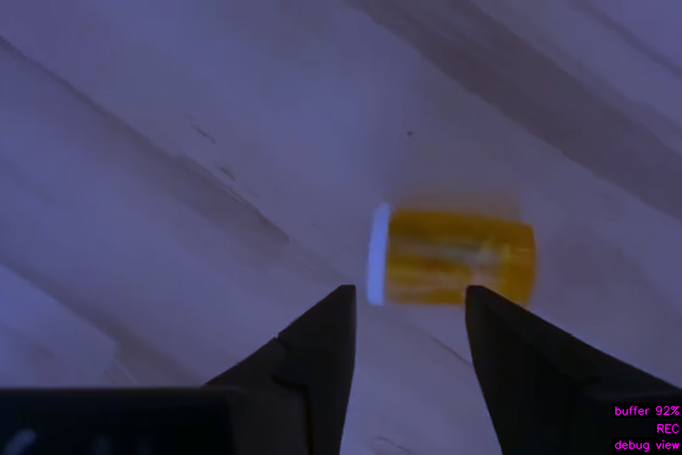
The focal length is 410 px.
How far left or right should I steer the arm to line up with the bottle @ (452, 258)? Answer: 2 cm to the right
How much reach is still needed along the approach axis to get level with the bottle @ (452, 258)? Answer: 5 cm
